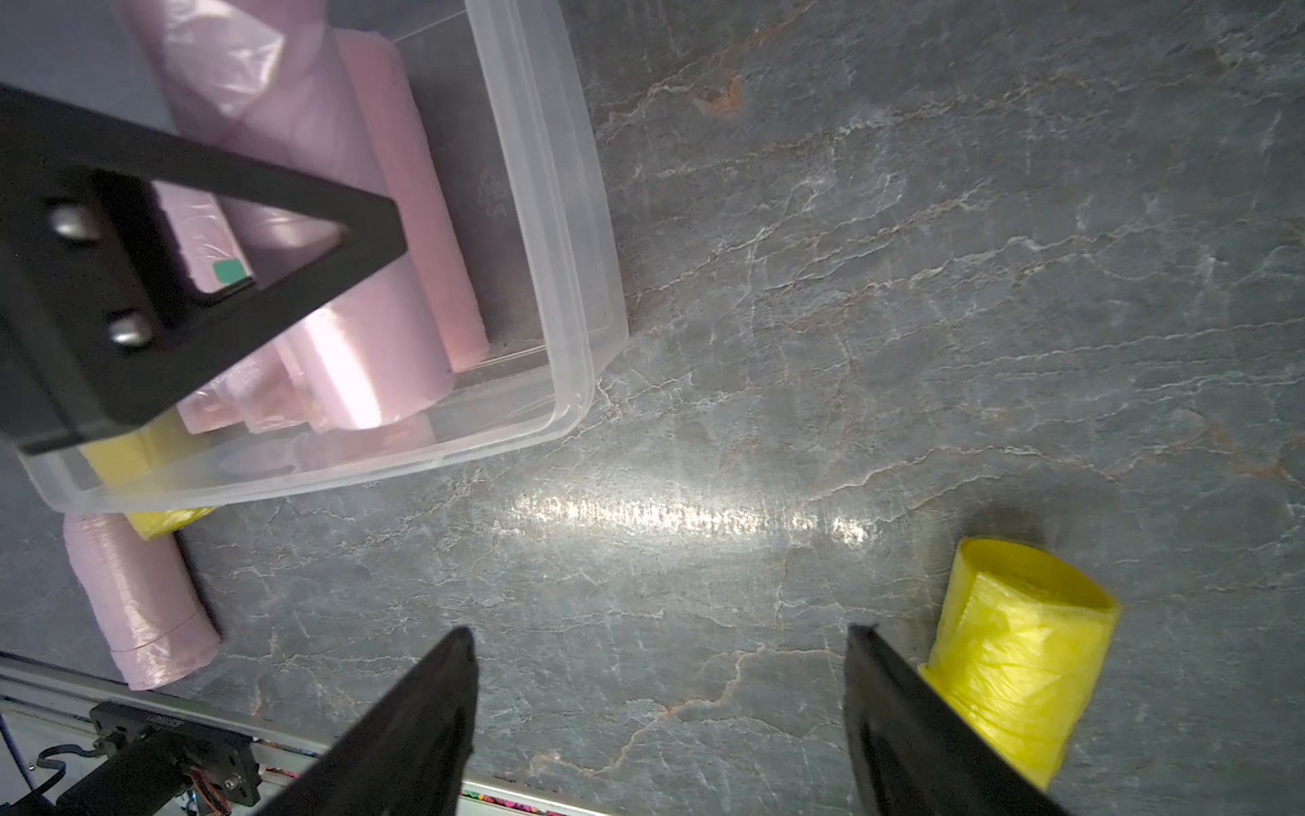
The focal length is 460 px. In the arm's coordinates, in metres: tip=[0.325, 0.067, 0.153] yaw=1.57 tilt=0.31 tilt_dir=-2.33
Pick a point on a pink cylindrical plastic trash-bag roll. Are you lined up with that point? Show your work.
Pink cylindrical plastic trash-bag roll: pixel (133, 576)
Going straight down, the gripper lands at: (723, 433)
Offset right in the image ≈ -0.414 m
Offset up in the image ≈ -0.125 m
Image right, in the arm's axes = (cos(yaw), sin(yaw)) = (cos(1.57), sin(1.57)) = (0.001, 1.000)
Image up, in the arm's axes = (-sin(yaw), cos(yaw)) = (-1.000, 0.001)
Move = offset right × image right + offset up × image up = -0.414 × (0.001, 1.000) + (-0.125) × (-1.000, 0.001) = (0.125, -0.414) m
Target = tip + move = (0.325, 0.067) + (0.125, -0.414) = (0.450, -0.347) m
Length of the move = √(0.125² + (-0.414)²) = 0.432 m
Lined up (within 0.02 m)? 0.432 ≥ 0.02, so no
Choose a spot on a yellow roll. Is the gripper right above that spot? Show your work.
Yellow roll: pixel (1026, 627)
Going straight down, the gripper lands at: (723, 433)
Offset right in the image ≈ 0.118 m
Offset up in the image ≈ -0.045 m
Image right, in the arm's axes = (cos(yaw), sin(yaw)) = (cos(1.57), sin(1.57)) = (0.001, 1.000)
Image up, in the arm's axes = (-sin(yaw), cos(yaw)) = (-1.000, 0.001)
Move = offset right × image right + offset up × image up = 0.118 × (0.001, 1.000) + (-0.045) × (-1.000, 0.001) = (0.045, 0.118) m
Target = tip + move = (0.325, 0.067) + (0.045, 0.118) = (0.370, 0.185) m
Length of the move = √(0.045² + 0.118²) = 0.126 m
Lined up (within 0.02 m)? 0.126 ≥ 0.02, so no
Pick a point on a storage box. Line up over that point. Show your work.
Storage box: pixel (486, 52)
Going straight down, the gripper lands at: (723, 433)
Offset right in the image ≈ -0.058 m
Offset up in the image ≈ 0.126 m
Image right, in the arm's axes = (cos(yaw), sin(yaw)) = (cos(1.57), sin(1.57)) = (0.001, 1.000)
Image up, in the arm's axes = (-sin(yaw), cos(yaw)) = (-1.000, 0.001)
Move = offset right × image right + offset up × image up = -0.058 × (0.001, 1.000) + 0.126 × (-1.000, 0.001) = (-0.126, -0.058) m
Target = tip + move = (0.325, 0.067) + (-0.126, -0.058) = (0.199, 0.009) m
Length of the move = √((-0.126)² + (-0.058)²) = 0.139 m
Already lined up (within 0.02 m)? 0.139 ≥ 0.02, so no
